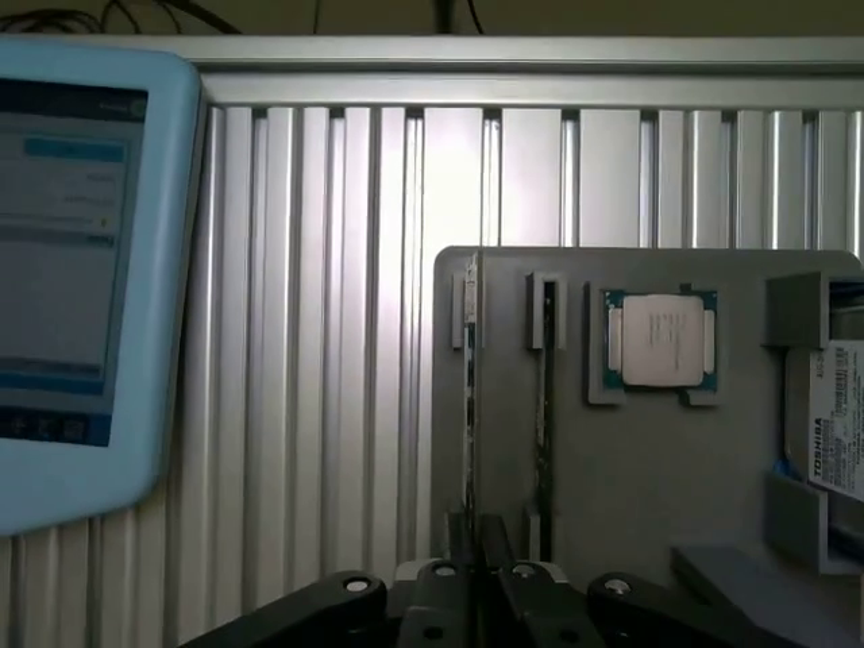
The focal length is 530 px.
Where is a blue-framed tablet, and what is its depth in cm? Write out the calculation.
Location: (100, 122)
Opposite edges: (101, 47), (101, 512)
Span in pixels = 512 - 47 = 465 px
Real span ~ 21.2 cm
Depth = focal length * real span / span in pixels = 530 * 21.2 / 465 = 24.2 cm
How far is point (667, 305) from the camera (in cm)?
24.4
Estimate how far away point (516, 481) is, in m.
0.258
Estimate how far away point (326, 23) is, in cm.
118.5
